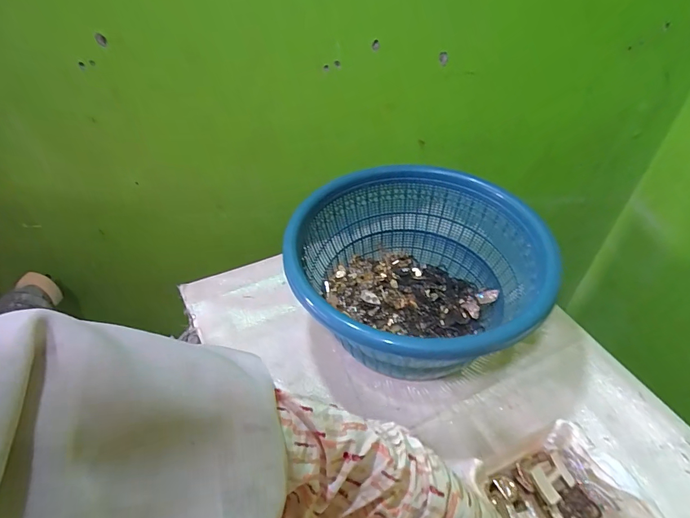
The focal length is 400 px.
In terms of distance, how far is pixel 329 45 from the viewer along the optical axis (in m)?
0.91

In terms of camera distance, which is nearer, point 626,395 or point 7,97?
point 626,395

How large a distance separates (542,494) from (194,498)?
1.456 ft

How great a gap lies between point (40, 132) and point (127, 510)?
115.8 centimetres

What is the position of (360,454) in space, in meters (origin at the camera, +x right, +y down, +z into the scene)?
(0.011, 0.142, 0.293)

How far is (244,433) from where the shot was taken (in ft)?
0.81

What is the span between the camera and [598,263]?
134.6cm

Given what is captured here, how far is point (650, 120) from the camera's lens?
1.03m

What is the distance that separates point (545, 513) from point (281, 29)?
886mm

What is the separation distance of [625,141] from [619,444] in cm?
85.2

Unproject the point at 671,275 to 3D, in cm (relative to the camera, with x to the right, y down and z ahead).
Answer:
(87.6, 4.5, 108.6)

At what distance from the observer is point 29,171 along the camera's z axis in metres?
1.07

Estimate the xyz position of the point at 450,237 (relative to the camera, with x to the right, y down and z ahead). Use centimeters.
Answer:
(20.2, -4.0, 77.1)

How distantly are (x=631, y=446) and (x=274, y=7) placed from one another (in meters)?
0.88

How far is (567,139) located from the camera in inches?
44.94

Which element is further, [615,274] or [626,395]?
[615,274]

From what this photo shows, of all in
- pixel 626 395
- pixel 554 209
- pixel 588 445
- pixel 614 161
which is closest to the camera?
pixel 588 445

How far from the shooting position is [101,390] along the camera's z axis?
0.624 ft

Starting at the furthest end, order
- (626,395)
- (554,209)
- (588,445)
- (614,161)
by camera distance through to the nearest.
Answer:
1. (554,209)
2. (614,161)
3. (626,395)
4. (588,445)

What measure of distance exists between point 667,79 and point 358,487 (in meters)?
1.17

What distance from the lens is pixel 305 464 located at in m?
0.28

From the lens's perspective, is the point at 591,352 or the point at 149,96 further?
the point at 149,96

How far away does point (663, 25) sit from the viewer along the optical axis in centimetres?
89.2
